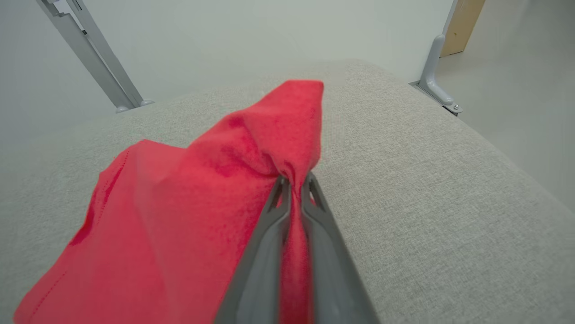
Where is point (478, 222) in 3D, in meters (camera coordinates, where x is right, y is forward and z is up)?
(0.155, 0.177, -0.050)

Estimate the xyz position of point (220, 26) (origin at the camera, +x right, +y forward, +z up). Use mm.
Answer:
(-164, 535, 329)

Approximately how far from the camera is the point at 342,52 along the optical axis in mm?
675

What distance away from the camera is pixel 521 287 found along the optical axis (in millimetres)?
143

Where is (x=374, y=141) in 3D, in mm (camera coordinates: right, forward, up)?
(95, 243, 21)

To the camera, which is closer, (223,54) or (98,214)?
(98,214)

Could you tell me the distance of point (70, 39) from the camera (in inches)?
18.24

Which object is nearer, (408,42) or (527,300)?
(527,300)

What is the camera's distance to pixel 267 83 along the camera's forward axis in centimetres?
34.9

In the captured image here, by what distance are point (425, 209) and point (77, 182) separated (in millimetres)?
343

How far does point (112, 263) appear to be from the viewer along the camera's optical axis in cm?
13.9

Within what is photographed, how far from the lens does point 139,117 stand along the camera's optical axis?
312 mm

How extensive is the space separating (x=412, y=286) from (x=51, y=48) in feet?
2.511

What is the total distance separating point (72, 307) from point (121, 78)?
591 millimetres

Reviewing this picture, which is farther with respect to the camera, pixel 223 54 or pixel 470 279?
pixel 223 54

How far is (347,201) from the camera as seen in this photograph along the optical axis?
0.195 m

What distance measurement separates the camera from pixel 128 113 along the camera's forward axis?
1.074 feet

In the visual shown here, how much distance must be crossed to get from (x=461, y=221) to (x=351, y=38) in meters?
0.629

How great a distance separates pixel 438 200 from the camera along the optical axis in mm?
192

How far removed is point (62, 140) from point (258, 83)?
28.6 centimetres

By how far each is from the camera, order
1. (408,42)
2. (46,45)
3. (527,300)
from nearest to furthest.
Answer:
(527,300)
(46,45)
(408,42)

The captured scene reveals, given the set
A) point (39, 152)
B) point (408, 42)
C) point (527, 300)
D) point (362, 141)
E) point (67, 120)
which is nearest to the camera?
point (527, 300)

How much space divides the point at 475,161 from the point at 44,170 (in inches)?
18.81
